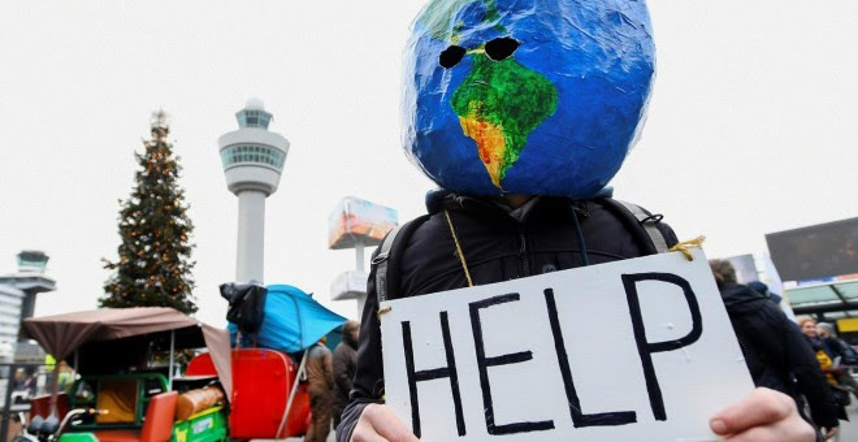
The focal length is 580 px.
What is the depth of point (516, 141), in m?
0.927
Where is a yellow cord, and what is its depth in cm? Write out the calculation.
Position in the image: (459, 248)
Edges: (445, 209), (472, 286)
Span in pixels = sqrt((472 - 445)^2 + (286 - 209)^2) = 82 px
Physical span ≈ 14.7 cm
Distance = focal length * physical span / span in pixels = 580 * 14.7 / 82 = 104.0 cm
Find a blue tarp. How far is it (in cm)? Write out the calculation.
Position in the image: (291, 321)
Edges: (229, 332), (343, 317)
Span in pixels = sqrt((343 - 229)^2 + (332 - 317)^2) = 115 px
Physical span ≈ 93.0 cm
Distance = focal length * physical span / span in pixels = 580 * 93.0 / 115 = 469.0 cm
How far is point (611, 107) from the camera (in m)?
0.936
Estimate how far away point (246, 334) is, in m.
4.548
